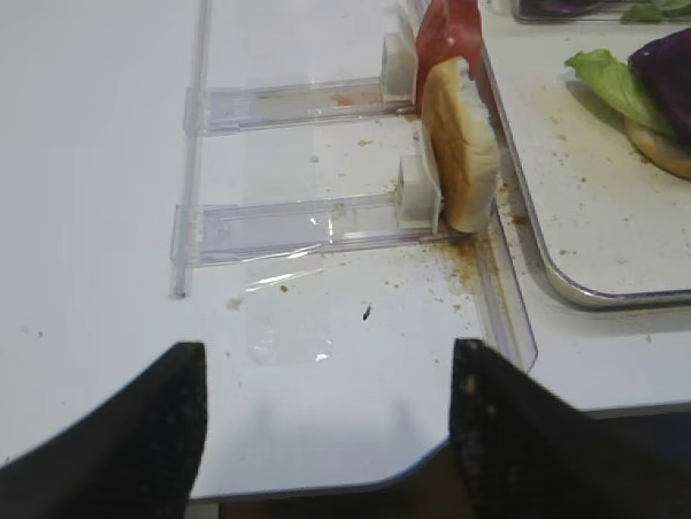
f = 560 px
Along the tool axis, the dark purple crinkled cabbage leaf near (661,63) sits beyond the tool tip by 24 cm.
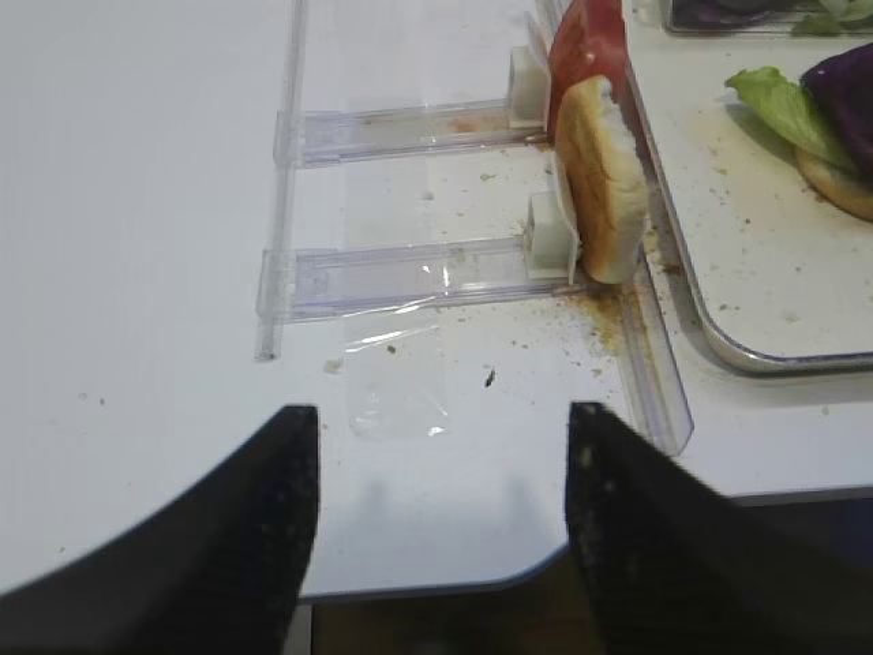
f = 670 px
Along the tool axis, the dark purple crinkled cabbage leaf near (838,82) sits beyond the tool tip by 24 cm.
